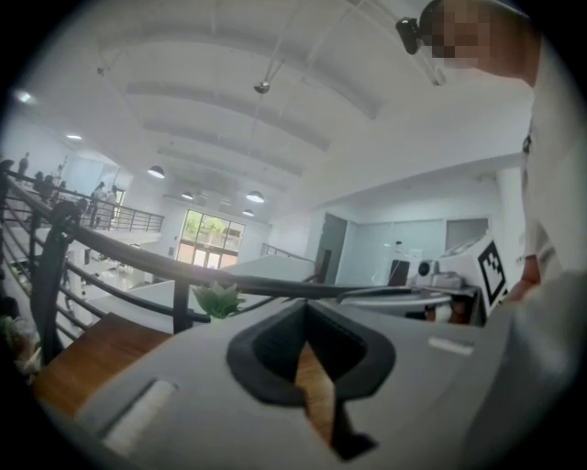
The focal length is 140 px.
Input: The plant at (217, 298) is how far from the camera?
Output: Approx. 36.5 centimetres
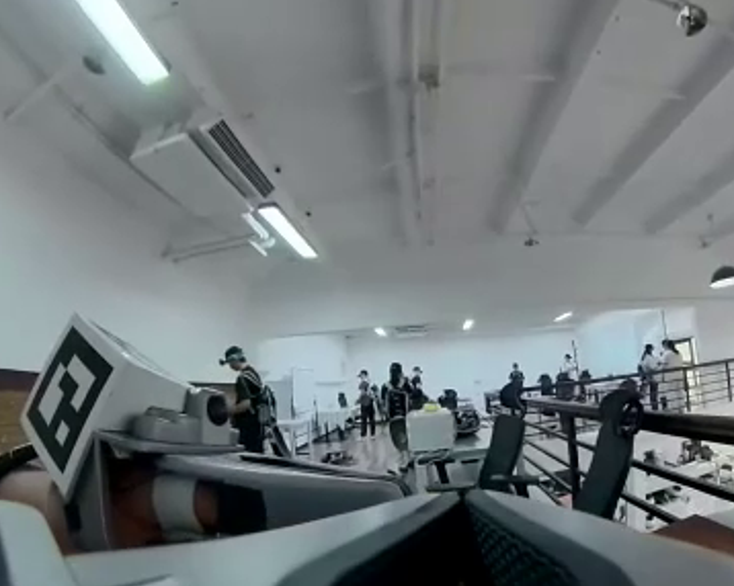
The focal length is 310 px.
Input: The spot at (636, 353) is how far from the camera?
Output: Approx. 412.2 centimetres
